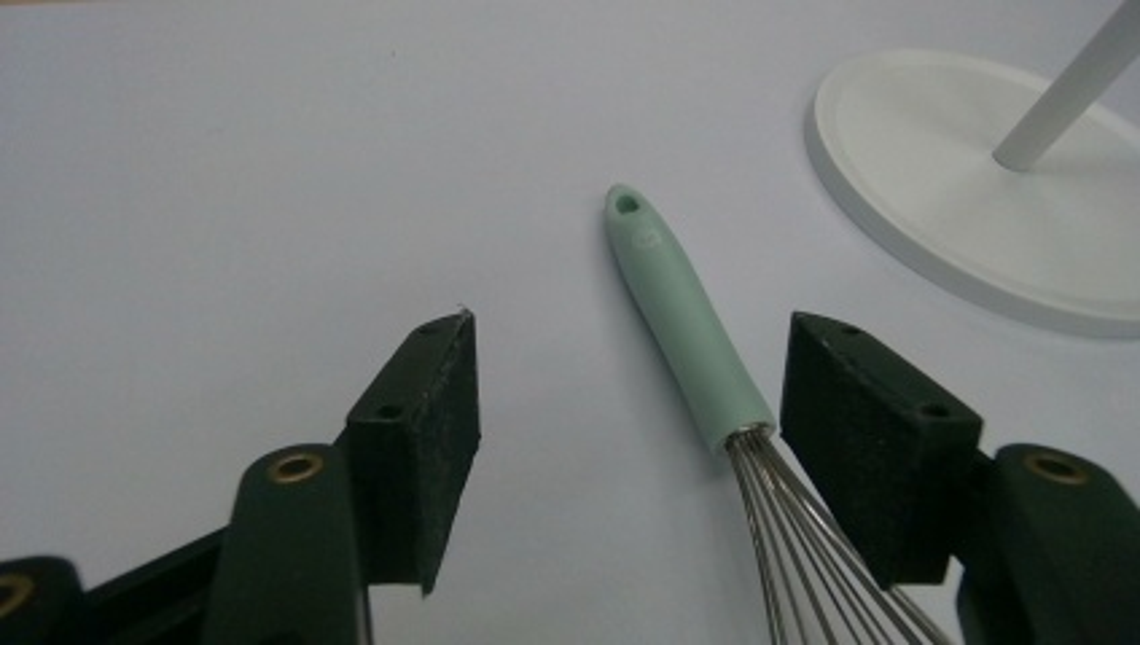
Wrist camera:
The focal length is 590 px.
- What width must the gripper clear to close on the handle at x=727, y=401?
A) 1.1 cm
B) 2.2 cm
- B
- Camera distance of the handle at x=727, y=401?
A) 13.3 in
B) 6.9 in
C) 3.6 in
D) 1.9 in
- B
